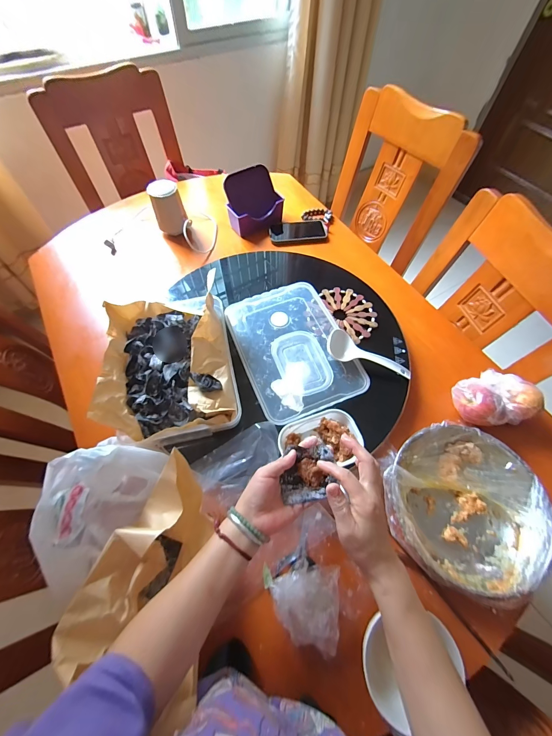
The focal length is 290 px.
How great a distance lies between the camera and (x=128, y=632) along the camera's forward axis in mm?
319

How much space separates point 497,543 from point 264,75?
7.777 ft

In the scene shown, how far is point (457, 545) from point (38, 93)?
181.3 cm

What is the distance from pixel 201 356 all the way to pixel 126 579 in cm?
38.7

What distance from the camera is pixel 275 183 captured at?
1071 millimetres

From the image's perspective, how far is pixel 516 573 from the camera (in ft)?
1.514

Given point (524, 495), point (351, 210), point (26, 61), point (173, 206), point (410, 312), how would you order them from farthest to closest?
1. point (26, 61)
2. point (351, 210)
3. point (173, 206)
4. point (410, 312)
5. point (524, 495)

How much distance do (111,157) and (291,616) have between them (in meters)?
1.715

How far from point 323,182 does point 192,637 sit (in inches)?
101.80

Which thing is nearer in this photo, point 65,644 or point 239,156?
point 65,644

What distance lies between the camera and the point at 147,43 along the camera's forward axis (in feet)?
5.616

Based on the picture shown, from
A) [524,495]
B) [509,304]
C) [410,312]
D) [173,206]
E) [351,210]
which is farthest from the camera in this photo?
[351,210]

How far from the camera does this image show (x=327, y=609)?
1.427 feet

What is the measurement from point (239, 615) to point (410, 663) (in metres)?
0.277

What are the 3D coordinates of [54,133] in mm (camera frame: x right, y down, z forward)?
(-862, -914, 1138)

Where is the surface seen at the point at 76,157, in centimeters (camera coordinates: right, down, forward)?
(-83.2, -87.9, 122.2)

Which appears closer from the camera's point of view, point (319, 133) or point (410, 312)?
point (410, 312)

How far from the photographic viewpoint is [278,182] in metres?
1.076

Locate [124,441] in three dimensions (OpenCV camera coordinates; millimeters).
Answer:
(-291, 141, 562)

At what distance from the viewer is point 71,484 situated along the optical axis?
45.9 centimetres

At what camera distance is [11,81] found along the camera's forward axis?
1555 millimetres

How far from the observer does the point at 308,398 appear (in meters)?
0.605

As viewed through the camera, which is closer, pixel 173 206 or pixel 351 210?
pixel 173 206
